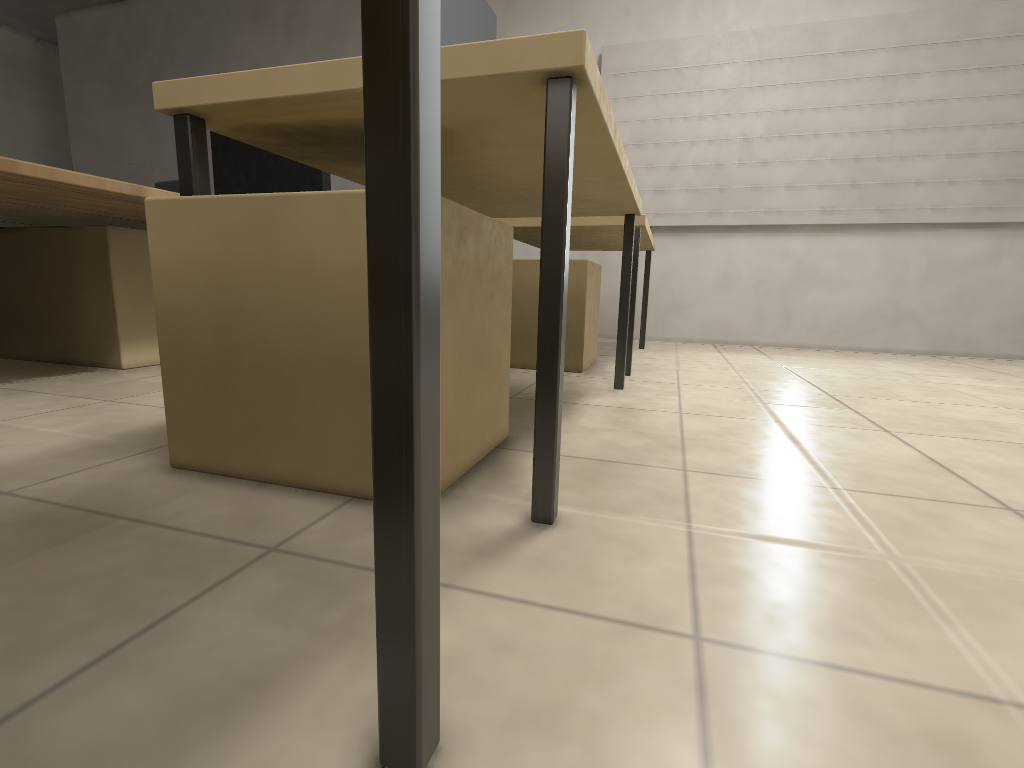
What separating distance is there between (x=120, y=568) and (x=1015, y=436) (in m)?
2.217

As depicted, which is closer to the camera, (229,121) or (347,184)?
(229,121)

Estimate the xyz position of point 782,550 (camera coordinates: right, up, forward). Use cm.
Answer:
(42.5, -26.2, 79.8)

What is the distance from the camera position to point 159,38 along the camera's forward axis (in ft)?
17.712

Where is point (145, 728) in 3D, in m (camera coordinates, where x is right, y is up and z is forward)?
(-0.325, -0.305, 0.450)

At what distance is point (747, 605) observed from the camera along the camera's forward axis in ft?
2.142

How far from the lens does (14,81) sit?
6.163 meters

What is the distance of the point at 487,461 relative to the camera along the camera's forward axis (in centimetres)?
117.7

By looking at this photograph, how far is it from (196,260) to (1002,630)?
4.446 feet

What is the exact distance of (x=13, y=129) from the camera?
243.67 inches

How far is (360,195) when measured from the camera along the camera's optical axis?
84.2 cm

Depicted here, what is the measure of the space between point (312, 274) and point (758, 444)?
1.179 m

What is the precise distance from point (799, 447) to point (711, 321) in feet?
10.172

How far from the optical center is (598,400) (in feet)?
6.177

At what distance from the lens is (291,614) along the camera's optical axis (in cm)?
61.1

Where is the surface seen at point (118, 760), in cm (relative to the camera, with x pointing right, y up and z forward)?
(-32.5, -31.1, 41.9)

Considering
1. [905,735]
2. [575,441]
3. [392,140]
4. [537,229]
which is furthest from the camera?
[537,229]

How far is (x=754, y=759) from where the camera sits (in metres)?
0.435

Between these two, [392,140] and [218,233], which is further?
[218,233]

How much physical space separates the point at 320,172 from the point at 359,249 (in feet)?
7.279

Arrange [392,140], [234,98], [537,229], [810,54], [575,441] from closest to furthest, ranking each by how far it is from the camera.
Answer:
[392,140] < [234,98] < [575,441] < [537,229] < [810,54]

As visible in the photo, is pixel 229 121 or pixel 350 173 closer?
pixel 229 121

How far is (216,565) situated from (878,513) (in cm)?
112.3
